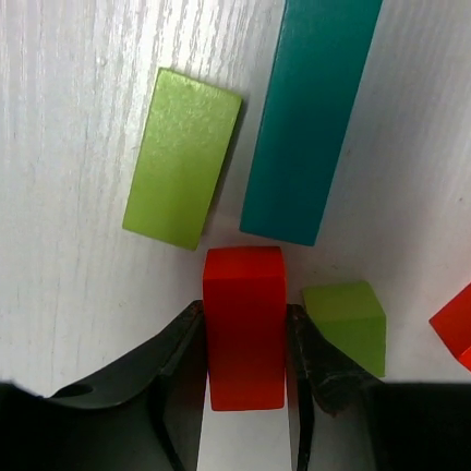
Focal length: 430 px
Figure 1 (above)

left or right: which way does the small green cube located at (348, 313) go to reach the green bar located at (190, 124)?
left

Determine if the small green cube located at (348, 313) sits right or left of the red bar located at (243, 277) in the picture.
right

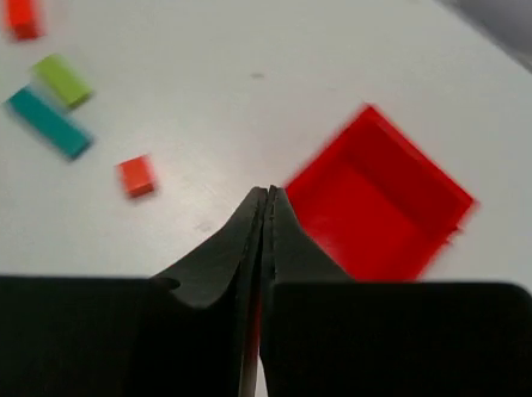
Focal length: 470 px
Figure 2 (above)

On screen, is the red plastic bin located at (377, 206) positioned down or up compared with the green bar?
down

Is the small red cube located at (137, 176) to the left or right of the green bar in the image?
right

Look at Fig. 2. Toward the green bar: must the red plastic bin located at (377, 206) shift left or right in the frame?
left

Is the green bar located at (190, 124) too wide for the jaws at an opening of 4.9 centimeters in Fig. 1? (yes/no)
no

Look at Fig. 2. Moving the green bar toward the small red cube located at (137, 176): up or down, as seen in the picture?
down

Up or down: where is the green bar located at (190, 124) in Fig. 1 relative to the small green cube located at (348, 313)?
up

